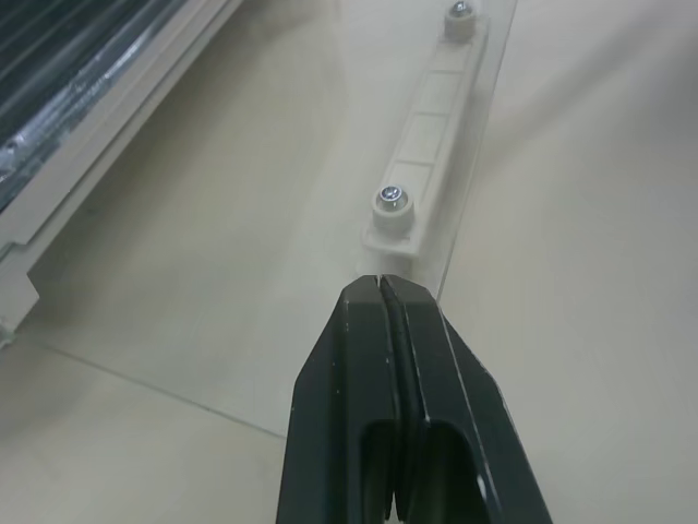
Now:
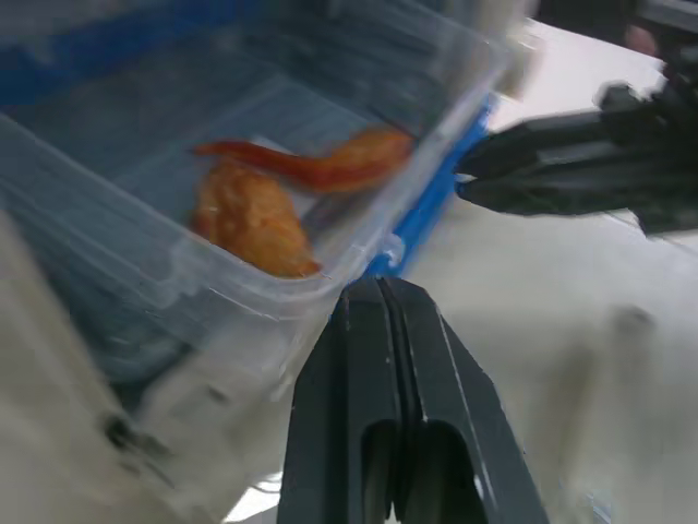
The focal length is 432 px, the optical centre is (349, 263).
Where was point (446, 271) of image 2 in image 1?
[285, 100]
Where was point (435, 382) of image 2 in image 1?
on the gripper
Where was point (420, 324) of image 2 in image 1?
on the gripper
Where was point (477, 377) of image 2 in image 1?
on the gripper
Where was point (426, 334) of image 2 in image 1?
on the gripper
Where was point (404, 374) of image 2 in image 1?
on the gripper
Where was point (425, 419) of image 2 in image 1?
on the gripper
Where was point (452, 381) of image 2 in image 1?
on the gripper
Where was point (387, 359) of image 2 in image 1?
on the gripper
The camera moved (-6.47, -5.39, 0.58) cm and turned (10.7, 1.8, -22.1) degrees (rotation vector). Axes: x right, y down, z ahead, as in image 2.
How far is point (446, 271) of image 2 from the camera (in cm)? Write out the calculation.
Match in image 1: (285, 100)
Lens distortion: small
Corrected for the turn = (285, 100) rotated by (-10.7, -1.8, 22.1) degrees = (323, 171)
Shift in x = 323 - 446 = -123 px
Pixels from centre = 323 - 349 = -26 px
Depth = (focal length * move right - pixels from centre * move ahead) / shift = (432 * (-6.47) - (-26) * 0.58) / (-123) = (-2795.04 - (-15.08)) / (-123) = -2779.96 / (-123) = 22.6 cm
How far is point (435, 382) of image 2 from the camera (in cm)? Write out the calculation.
Match in image 1: it moves with the camera, so can't triangulate
Estimated depth: about 6.2 cm
